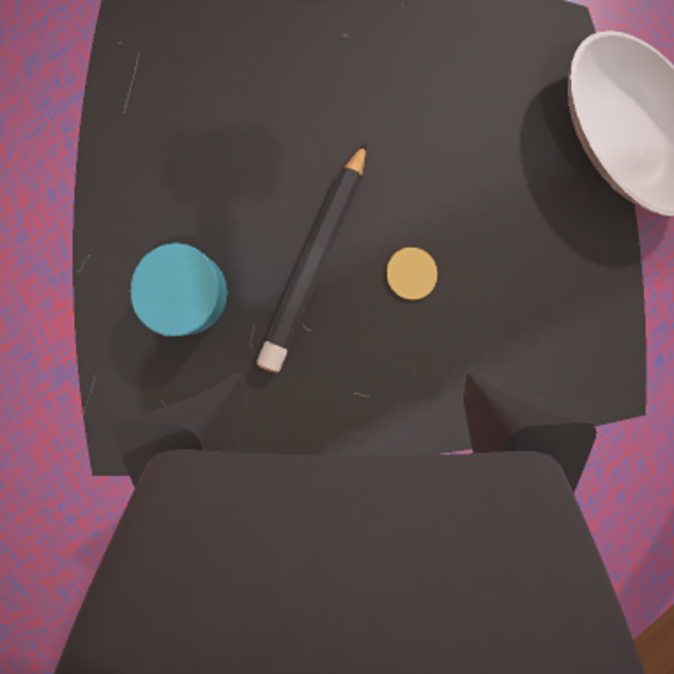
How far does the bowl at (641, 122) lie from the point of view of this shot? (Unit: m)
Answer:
The depth is 0.209 m.
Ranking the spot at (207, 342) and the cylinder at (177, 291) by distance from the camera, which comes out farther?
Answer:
The spot at (207, 342) is more distant.
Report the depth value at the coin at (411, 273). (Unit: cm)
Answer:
I'd say 19.9 cm.
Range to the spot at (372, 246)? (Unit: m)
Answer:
Somewhere near 0.199 m.
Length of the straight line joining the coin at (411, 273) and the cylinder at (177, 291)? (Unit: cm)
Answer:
Looks like 9.9 cm.
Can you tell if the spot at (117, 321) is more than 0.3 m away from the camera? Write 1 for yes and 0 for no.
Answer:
0
